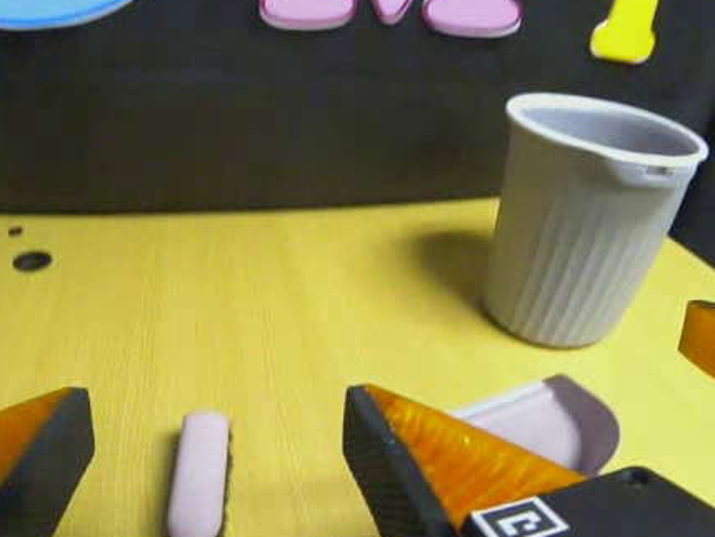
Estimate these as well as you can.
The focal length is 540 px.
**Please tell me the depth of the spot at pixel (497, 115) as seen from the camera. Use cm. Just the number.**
76.3

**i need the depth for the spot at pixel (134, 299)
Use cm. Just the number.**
59.0

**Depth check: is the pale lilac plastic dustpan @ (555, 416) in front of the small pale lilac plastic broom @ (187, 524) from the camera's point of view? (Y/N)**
N

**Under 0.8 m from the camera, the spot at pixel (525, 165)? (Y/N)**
Y

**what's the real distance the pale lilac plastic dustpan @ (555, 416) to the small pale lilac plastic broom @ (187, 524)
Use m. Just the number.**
0.348

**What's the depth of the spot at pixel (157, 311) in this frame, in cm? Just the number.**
57.9

